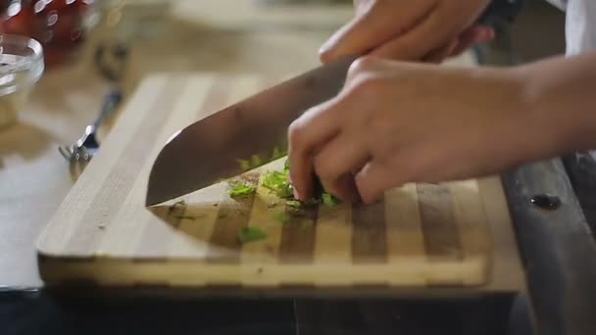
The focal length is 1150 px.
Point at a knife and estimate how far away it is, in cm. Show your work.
Pixel: (239, 133)
Opposite edges: (145, 198), (355, 57)
Size in pixels = sqrt((355 - 145)^2 + (198 - 57)^2) = 253 px
True size ≈ 15.2 cm
Distance from the camera = focal length * true size / size in pixels = 1150 * 15.2 / 253 = 69.1 cm
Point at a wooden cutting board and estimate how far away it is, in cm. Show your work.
Pixel: (293, 246)
Opposite edges: (66, 199), (513, 250)
Size in pixels = sqrt((513 - 66)^2 + (250 - 199)^2) = 450 px
True size ≈ 25.4 cm
Distance from the camera = focal length * true size / size in pixels = 1150 * 25.4 / 450 = 64.9 cm
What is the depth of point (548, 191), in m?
0.701
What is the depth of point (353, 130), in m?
0.598
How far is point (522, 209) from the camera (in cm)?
68.7
